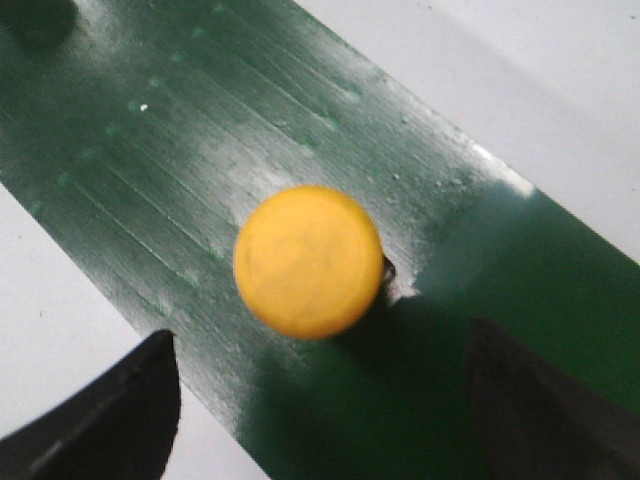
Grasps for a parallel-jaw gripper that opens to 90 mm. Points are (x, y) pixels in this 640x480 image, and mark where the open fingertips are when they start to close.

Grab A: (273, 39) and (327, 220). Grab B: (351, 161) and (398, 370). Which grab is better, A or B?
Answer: B

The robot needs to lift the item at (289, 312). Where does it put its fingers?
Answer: [[262, 354], [378, 187]]

